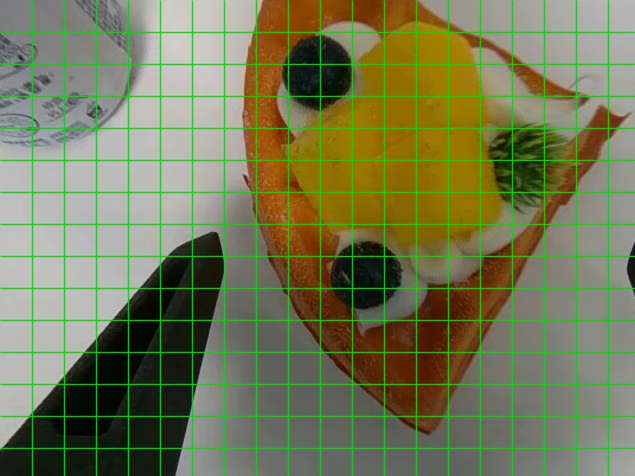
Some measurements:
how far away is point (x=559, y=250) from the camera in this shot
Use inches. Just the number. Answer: 6.7
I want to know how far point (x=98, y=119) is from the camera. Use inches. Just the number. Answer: 7.0
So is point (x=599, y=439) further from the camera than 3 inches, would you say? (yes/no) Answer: yes
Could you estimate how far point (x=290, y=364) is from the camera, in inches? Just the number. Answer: 6.6
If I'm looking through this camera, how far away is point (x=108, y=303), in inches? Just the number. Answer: 6.9
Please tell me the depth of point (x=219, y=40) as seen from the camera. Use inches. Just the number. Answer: 7.5
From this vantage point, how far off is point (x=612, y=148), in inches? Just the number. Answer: 6.9
